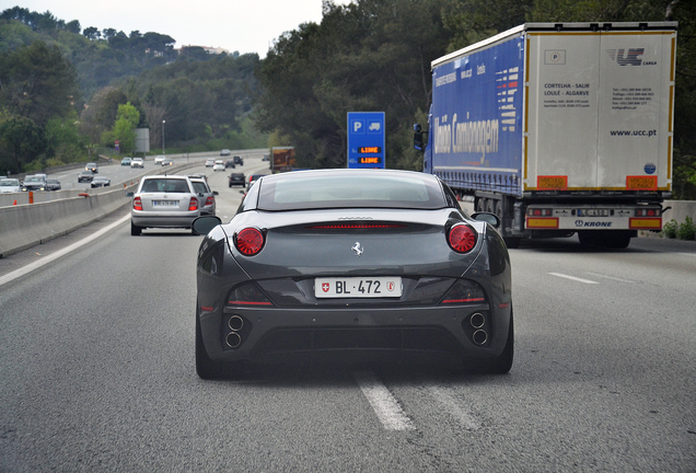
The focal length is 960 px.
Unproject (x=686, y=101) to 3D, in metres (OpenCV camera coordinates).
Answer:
(9.55, -3.81, 26.97)

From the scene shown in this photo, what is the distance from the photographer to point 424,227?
588cm

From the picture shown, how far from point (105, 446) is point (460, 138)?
18411 millimetres

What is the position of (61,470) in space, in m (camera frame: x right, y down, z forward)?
(-1.30, 1.06, 4.36)

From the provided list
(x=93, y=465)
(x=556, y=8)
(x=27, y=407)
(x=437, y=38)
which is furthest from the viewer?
(x=437, y=38)

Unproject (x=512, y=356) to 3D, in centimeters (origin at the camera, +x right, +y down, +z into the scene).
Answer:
(108, 79, 630)

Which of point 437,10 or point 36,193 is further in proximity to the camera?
point 437,10

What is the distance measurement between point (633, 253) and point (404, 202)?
12623 mm

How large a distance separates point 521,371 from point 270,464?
262 cm

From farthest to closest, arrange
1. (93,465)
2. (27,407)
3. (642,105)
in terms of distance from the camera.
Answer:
(642,105) → (27,407) → (93,465)

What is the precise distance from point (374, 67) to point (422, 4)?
573cm

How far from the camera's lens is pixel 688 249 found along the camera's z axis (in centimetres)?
1856

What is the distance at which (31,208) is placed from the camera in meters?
20.9

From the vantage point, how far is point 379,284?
5.73 metres

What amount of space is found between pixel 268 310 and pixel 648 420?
2.24m

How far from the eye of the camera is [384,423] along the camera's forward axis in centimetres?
514

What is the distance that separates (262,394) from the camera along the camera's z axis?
231 inches

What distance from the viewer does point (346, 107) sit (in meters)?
71.1

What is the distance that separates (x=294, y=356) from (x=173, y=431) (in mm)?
1115

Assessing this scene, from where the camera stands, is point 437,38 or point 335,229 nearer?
point 335,229

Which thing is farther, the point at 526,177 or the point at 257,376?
the point at 526,177

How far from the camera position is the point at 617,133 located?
17047mm

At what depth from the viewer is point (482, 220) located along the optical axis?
22.4ft
